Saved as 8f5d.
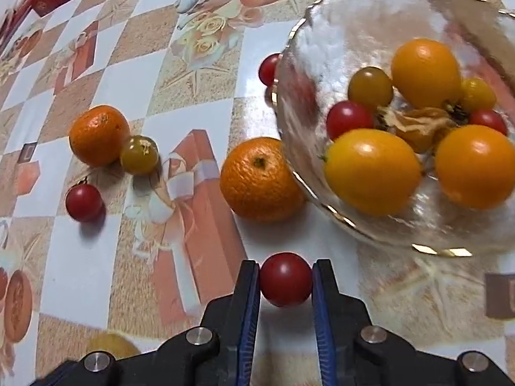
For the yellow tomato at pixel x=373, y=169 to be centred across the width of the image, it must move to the left.
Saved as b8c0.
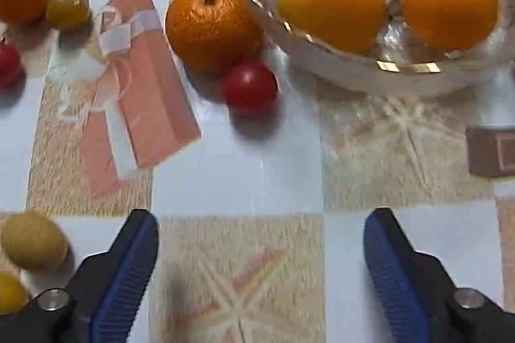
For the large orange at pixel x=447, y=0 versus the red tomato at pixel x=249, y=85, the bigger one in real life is the large orange.
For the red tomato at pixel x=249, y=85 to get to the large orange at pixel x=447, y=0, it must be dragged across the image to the right.
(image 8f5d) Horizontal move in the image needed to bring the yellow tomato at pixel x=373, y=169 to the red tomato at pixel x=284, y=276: left.
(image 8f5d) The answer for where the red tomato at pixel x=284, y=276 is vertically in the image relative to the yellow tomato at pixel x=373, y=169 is down.
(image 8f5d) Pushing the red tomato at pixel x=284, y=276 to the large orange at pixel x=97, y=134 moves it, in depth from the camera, farther
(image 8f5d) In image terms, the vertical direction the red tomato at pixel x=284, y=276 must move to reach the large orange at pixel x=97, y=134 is up.
